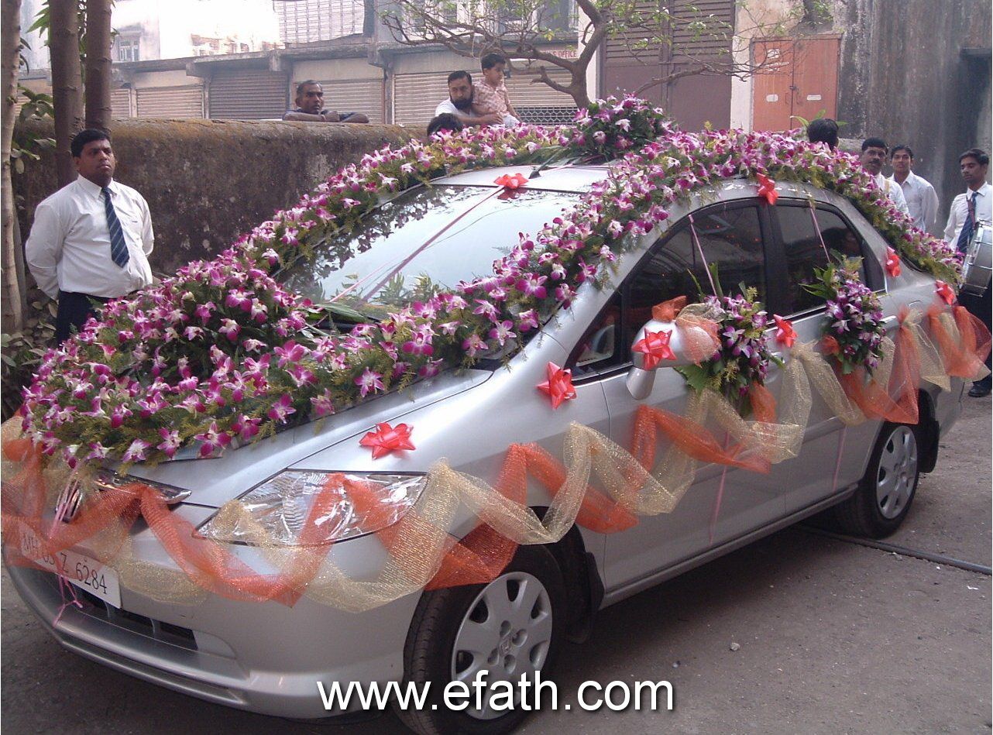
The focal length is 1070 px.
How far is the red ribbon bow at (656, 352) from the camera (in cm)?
330.7
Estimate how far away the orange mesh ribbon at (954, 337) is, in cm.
496.5
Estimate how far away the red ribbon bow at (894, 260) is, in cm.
482.8
